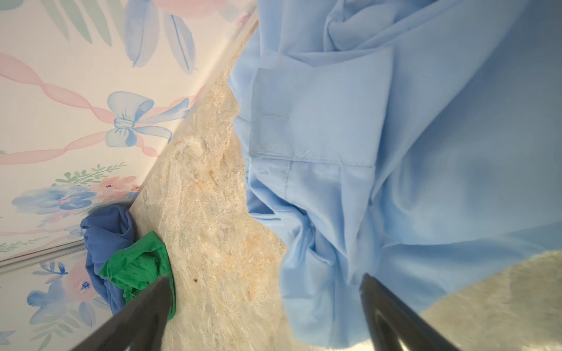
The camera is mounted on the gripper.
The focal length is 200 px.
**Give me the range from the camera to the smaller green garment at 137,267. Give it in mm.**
Around 447 mm.

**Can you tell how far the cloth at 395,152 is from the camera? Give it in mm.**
Around 106 mm.

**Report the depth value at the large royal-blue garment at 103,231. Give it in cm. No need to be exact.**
Around 52 cm.

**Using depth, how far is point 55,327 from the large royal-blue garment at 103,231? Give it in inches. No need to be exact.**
Around 17 in.

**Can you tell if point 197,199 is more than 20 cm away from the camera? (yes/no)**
Yes.

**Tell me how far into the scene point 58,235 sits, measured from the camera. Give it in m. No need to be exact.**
Around 0.63 m.

